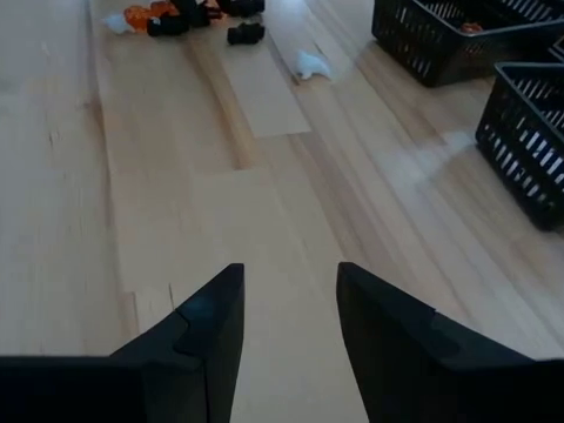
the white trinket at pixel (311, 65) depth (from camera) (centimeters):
30.8
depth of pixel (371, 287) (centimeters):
8.8
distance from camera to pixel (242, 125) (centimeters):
25.7
